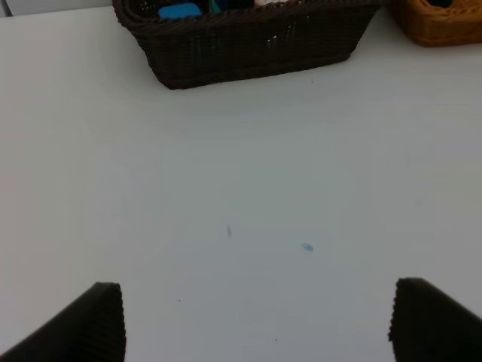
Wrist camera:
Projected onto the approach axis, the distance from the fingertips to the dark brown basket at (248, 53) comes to 43 cm.
